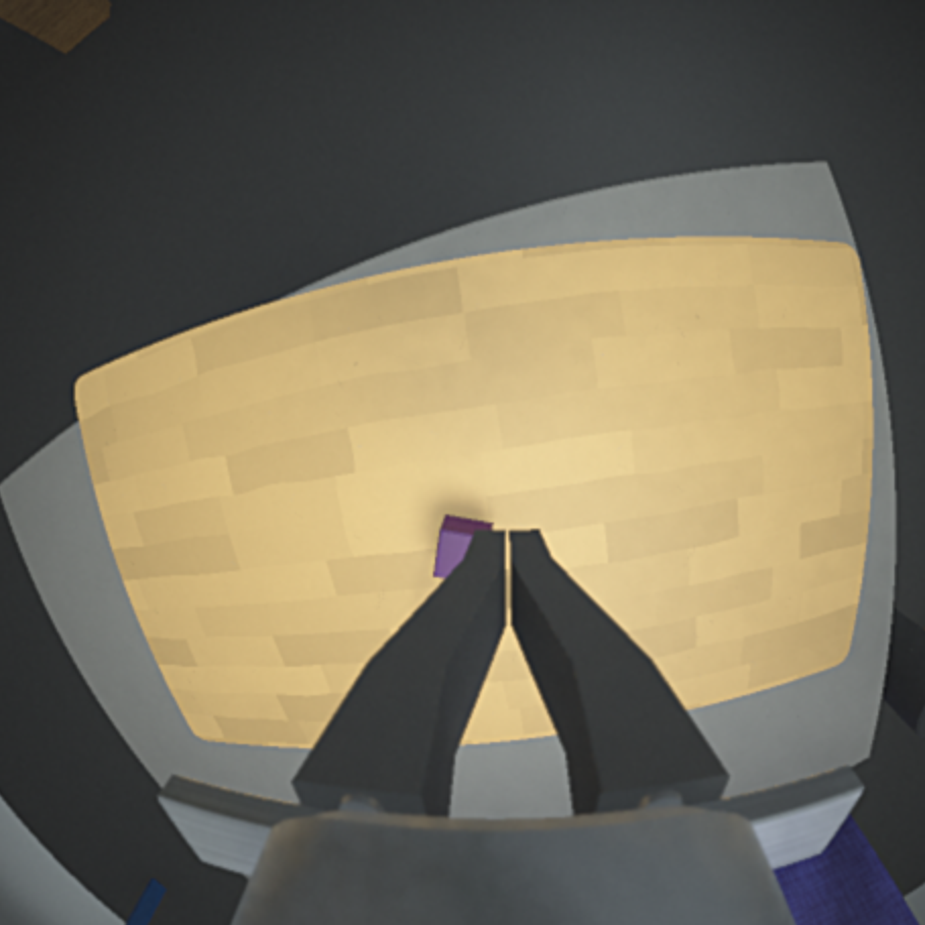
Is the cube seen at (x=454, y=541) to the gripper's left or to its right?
Easy: left.

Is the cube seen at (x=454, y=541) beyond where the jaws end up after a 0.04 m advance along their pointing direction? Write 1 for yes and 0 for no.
1

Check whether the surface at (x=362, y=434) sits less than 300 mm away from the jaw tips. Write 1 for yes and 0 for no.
1

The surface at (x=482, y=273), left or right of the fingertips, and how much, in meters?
I'd say 0.013 m to the left.

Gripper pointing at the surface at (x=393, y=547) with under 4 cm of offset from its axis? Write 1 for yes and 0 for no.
0

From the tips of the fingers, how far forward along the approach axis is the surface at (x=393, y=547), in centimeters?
I'd say 11.2 cm.

